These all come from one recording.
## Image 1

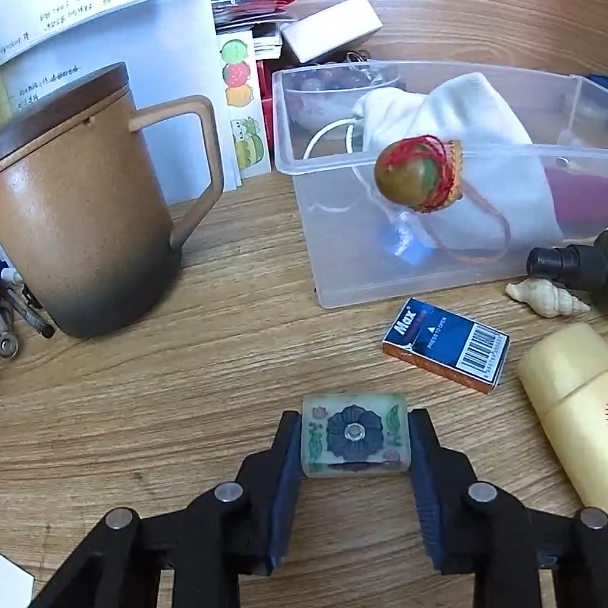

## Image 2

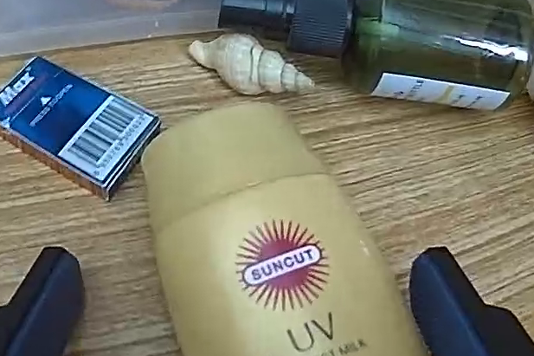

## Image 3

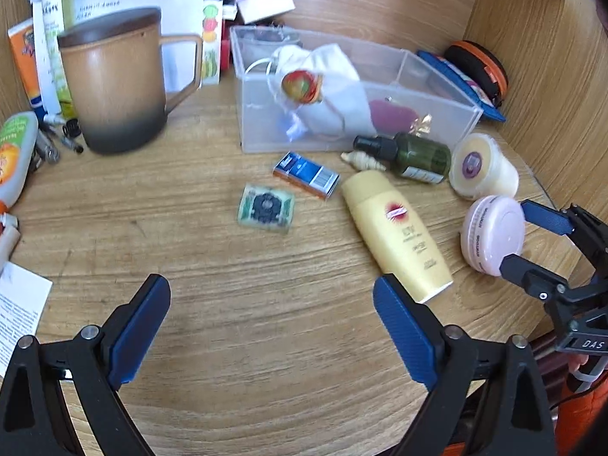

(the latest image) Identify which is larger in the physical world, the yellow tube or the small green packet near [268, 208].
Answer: yellow tube
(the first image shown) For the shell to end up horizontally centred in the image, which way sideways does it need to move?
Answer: left
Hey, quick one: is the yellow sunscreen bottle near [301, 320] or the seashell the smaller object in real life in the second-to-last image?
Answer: seashell
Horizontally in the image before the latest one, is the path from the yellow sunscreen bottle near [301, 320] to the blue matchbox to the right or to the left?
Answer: left
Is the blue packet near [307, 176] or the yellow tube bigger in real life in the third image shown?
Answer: yellow tube
